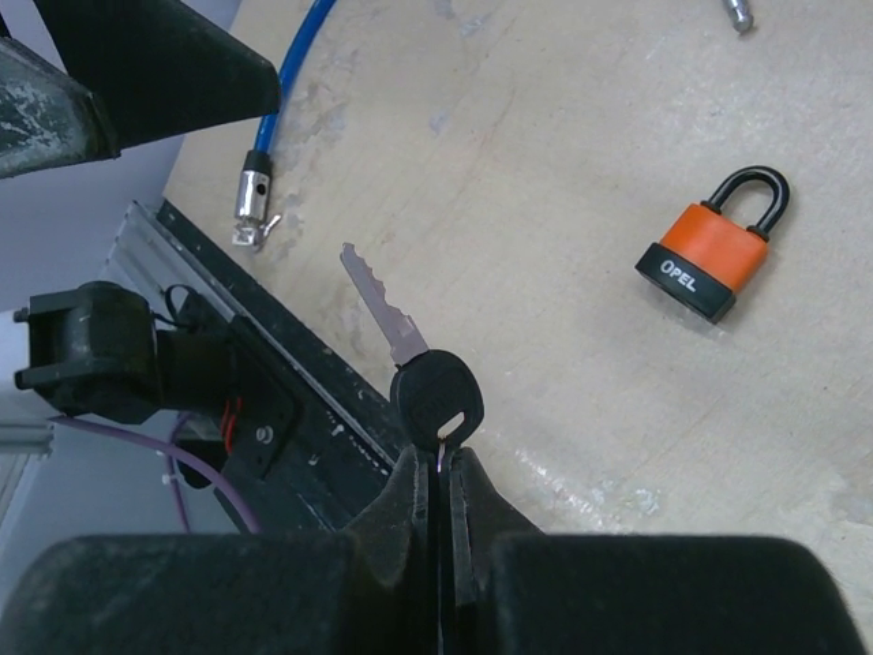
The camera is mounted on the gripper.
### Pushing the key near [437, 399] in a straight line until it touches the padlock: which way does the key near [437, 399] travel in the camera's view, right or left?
right

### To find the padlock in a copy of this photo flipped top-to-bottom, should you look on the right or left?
right

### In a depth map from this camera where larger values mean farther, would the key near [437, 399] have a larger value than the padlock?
no

